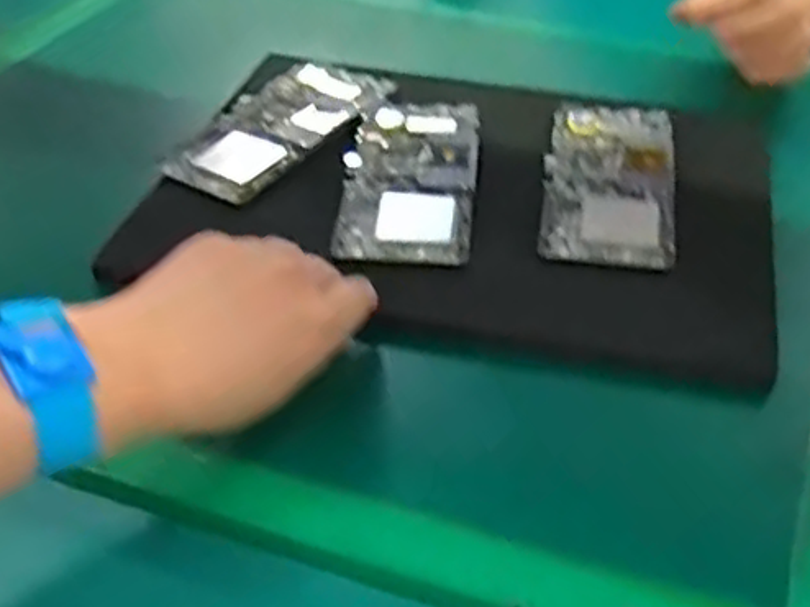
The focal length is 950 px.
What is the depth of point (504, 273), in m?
0.532
